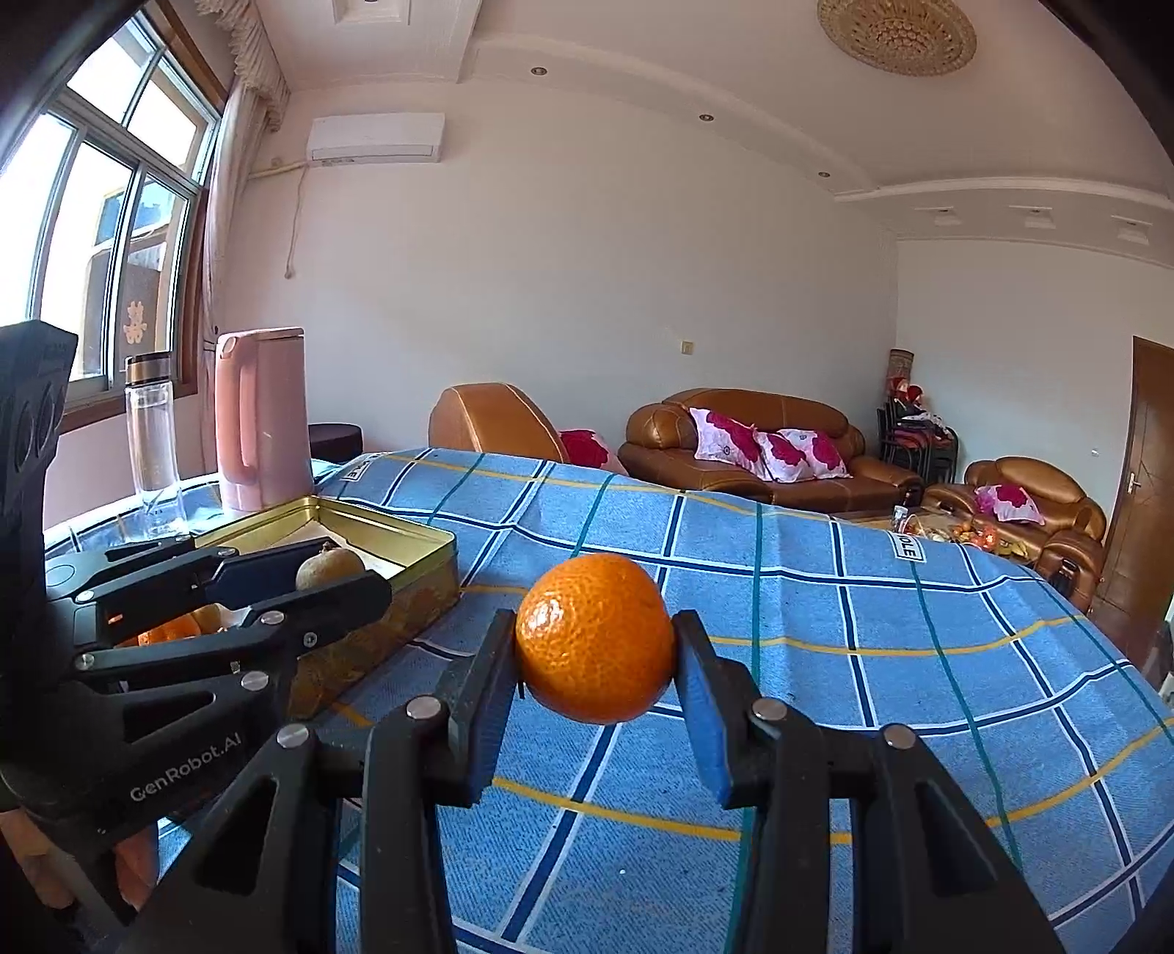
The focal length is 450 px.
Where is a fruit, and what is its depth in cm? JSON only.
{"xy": [593, 630], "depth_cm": 9.8}
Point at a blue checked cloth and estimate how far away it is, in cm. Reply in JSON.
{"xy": [596, 842], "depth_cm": 15.0}
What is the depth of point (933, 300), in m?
3.026
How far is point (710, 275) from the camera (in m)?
2.735
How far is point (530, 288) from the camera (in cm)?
239.6
